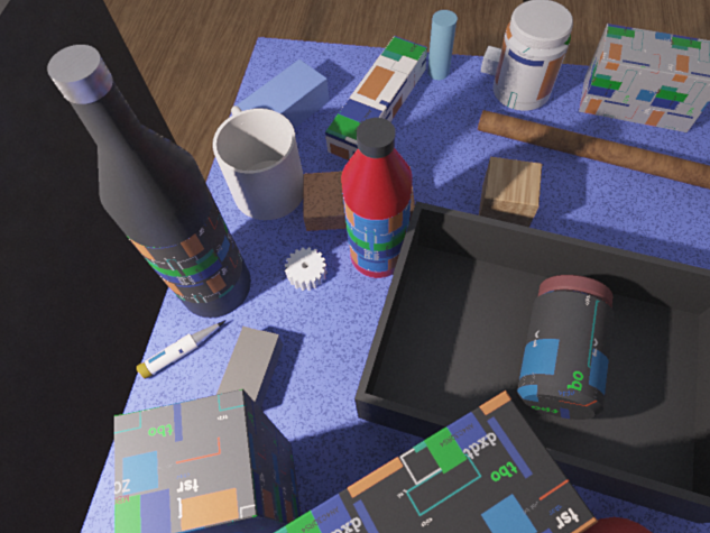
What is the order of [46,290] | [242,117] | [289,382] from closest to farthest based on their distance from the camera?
[289,382], [242,117], [46,290]

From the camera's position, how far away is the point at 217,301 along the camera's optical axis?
53.7 cm

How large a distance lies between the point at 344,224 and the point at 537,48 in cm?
28.0

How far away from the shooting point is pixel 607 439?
19.43 inches

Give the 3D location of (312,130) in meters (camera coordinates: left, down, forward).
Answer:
(0.052, -0.167, 0.676)

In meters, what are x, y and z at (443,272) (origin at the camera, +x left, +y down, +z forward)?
(-0.093, 0.006, 0.577)

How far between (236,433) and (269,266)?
0.290 meters

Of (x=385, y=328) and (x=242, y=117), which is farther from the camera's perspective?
(x=242, y=117)

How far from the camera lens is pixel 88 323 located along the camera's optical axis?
2.711 ft

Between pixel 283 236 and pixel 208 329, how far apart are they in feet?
0.431

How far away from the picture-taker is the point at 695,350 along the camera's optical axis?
1.727 ft

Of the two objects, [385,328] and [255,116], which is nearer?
[385,328]

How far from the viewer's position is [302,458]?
50.1 cm

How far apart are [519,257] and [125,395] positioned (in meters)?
0.740

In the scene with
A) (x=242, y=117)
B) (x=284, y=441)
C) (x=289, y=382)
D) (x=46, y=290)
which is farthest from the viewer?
(x=46, y=290)

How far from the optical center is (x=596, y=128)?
0.658m

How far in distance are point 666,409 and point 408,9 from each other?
1858 millimetres

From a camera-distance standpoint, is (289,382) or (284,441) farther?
(289,382)

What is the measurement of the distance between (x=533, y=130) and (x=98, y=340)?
2.298ft

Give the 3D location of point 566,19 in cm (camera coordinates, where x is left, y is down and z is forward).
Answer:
(-22.7, -26.5, 59.0)

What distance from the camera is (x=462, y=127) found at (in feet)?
2.191

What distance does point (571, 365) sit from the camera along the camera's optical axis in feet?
1.492

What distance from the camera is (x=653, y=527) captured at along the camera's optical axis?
0.463m
